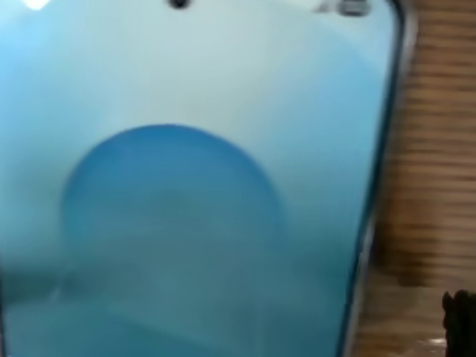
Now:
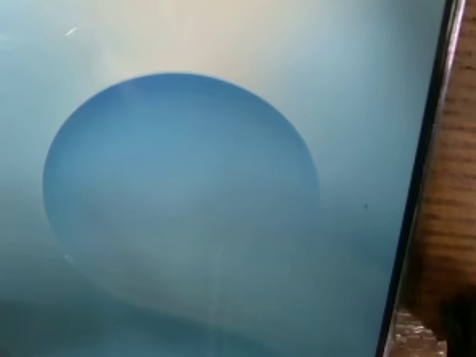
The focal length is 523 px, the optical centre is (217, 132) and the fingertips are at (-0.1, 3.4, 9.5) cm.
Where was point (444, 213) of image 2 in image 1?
[437, 236]
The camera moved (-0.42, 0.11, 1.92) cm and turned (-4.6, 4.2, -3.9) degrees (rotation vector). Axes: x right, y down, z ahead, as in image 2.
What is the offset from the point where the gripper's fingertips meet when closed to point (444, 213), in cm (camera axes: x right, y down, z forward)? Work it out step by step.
Match in image 1: (437, 236)
Lens distortion: small
With the camera's turn undone = (437, 236) rotated by (4.6, -4.2, 3.9) degrees = (385, 204)
Parallax in x = 385 - 444 = -59 px
Pixels from centre = 385 - 217 = 168 px
Depth = (focal length * move right - pixels from centre * move ahead) / parallax = (523 * (-0.42) - 168 * 1.92) / (-59) = (-219.66 - 322.56) / (-59) = -542.22 / (-59) = 9.2 cm
Right of the camera = (x - centre x) * depth / focal length = (444 - 217) * 9.2 / 523 = 4.0 cm
Down from the camera = (y - centre y) * depth / focal length = (213 - 132) * 9.2 / 523 = 1.4 cm
From the fingertips = (right, down, depth) - fingertips = (4.0, 1.4, 9.2) - (-0.1, 3.4, 9.5) = (4.1, -2.0, -0.3) cm
Would closing now pinch that exact spot? no
